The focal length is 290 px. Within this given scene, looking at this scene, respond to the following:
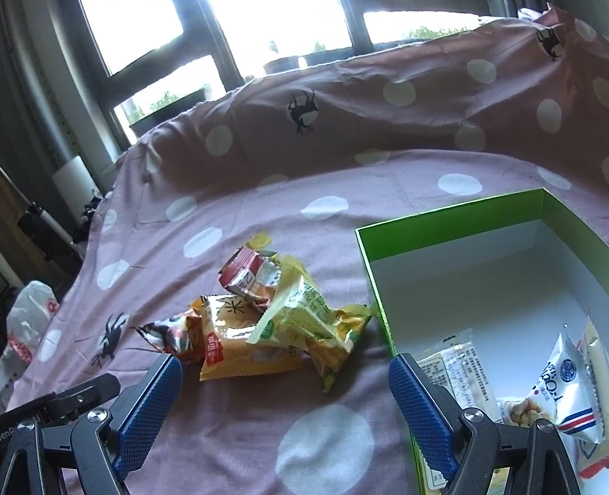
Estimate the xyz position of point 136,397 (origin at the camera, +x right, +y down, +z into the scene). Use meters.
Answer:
(-0.055, 0.048, 0.072)

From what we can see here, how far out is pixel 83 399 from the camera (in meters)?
0.113

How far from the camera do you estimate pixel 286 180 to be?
532mm

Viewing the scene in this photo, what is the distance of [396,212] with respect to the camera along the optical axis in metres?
0.341

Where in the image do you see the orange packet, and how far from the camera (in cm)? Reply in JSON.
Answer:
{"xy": [242, 354], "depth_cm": 19.9}

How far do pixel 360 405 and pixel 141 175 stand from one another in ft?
2.159

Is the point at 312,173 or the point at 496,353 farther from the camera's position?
the point at 312,173

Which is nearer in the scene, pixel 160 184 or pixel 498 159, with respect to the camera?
pixel 498 159

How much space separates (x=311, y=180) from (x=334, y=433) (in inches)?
16.35

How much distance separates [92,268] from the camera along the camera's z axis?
0.463 m

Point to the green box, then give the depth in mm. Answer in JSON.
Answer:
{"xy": [460, 213], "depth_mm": 212}

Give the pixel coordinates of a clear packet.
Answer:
(457,372)

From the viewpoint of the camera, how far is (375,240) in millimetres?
224

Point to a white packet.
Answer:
(564, 391)

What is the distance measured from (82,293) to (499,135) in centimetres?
82.7

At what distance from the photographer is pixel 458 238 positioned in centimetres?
22.3

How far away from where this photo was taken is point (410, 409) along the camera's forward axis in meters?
0.086

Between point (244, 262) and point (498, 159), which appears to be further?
point (498, 159)

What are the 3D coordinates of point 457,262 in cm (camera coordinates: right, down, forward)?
(14.1, 1.1, 23.6)

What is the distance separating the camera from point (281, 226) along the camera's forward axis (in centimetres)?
39.2

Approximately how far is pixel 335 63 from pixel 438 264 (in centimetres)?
52.1
